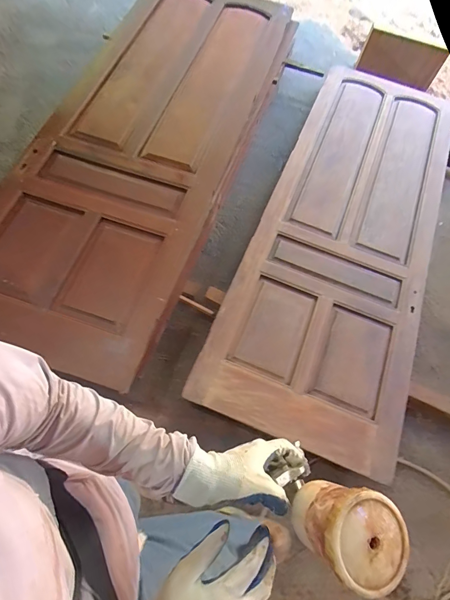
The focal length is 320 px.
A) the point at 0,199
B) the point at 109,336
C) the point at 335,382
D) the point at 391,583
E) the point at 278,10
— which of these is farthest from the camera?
the point at 278,10

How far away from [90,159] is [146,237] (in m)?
0.493

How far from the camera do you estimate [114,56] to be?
1.646 metres

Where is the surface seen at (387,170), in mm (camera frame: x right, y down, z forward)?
(880, -699, 1720)

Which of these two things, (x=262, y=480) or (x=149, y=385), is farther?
(x=149, y=385)

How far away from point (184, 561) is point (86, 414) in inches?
7.67

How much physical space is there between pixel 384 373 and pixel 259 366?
0.525 meters

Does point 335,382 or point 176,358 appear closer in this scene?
point 335,382

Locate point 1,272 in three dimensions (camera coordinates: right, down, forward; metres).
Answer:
(-0.841, -0.102, 1.223)

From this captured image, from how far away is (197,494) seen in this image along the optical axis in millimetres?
337

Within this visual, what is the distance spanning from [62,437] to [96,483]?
0.121 metres

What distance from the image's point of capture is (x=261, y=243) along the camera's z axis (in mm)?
1502

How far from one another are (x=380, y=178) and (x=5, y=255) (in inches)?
70.71

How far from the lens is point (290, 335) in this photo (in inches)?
52.79

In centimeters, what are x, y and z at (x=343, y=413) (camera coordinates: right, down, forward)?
(46.3, 44.4, 121.8)

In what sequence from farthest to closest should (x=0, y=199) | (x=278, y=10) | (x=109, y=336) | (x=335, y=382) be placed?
(x=278, y=10) > (x=0, y=199) > (x=335, y=382) > (x=109, y=336)

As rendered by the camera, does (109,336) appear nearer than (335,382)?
Yes

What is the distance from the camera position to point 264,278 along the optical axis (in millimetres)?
1452

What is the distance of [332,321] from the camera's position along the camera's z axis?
138.8 cm

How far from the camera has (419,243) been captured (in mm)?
1555

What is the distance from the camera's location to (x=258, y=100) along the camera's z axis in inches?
64.66

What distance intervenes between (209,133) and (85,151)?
1.858 feet

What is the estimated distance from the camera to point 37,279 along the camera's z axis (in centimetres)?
122.2
